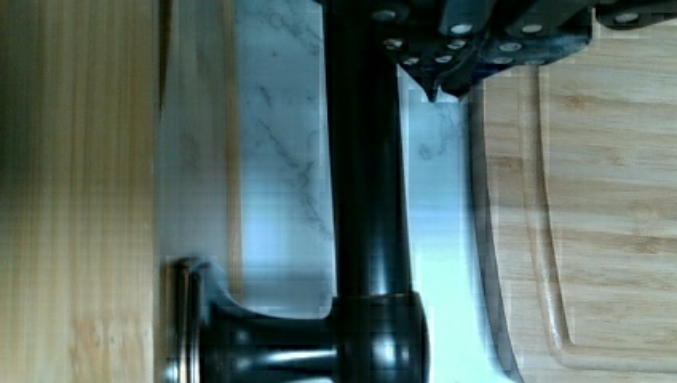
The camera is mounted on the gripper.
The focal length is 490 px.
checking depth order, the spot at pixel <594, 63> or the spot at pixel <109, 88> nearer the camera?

The spot at pixel <109, 88>

